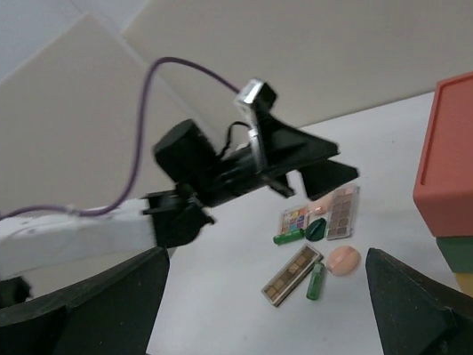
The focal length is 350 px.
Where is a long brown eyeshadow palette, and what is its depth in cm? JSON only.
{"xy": [295, 270], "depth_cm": 66.2}
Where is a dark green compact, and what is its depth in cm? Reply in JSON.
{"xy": [316, 231], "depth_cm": 69.8}
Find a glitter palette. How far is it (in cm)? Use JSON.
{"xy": [293, 220], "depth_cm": 76.3}
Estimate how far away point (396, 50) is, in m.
0.75
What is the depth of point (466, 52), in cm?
70.2
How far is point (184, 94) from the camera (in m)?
1.10
